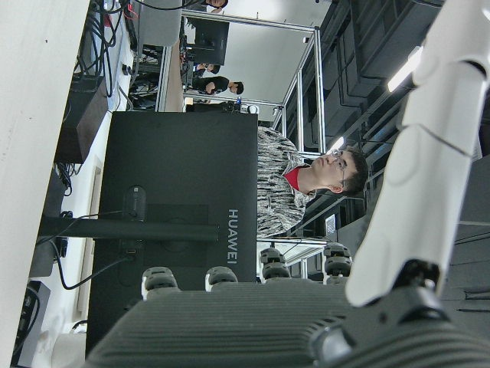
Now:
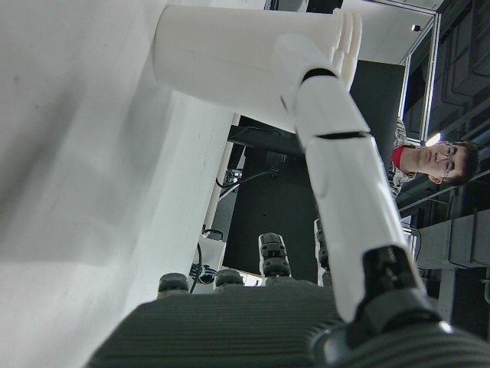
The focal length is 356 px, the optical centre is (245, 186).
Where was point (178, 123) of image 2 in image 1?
out of view
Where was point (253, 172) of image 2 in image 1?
[107, 259]
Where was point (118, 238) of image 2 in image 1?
out of view
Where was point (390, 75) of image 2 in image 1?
[242, 126]
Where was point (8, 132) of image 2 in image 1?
out of view
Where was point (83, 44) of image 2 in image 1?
out of view
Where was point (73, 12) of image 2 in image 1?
out of view
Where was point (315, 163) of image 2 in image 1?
moved
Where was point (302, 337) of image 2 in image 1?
on the gripper
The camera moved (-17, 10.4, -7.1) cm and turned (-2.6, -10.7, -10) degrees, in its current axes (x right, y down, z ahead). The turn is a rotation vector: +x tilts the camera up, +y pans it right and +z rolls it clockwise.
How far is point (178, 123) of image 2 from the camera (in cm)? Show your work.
Same point in image 1: out of view, so can't triangulate
Estimated depth ≈ 30.9 cm
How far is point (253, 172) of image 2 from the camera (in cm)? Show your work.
Same point in image 1: (107, 259)
Lens distortion: small
Without the rotation = (107, 259) rotated by (2.6, 10.7, 10) degrees = (171, 221)
Disparity in x = 171 − 253 = -82 px
Pixels from centre = 171 − 245 = -74 px
Depth = (focal length × move right − pixels from centre × move ahead) ÷ disparity = (356 × (-17) − (-74) × (-7.1)) ÷ (-82) = (-6052 − 525.4) ÷ (-82) = -6577.4 ÷ (-82) = 80.2 cm
